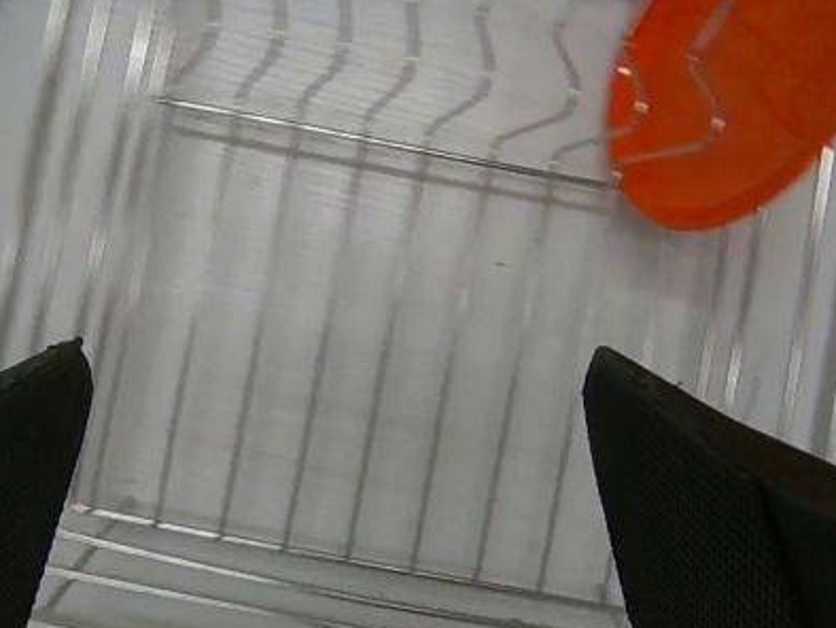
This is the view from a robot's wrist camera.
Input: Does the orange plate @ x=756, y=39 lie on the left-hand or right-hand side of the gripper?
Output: Right
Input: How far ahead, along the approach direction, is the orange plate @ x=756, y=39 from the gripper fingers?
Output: ~8 in
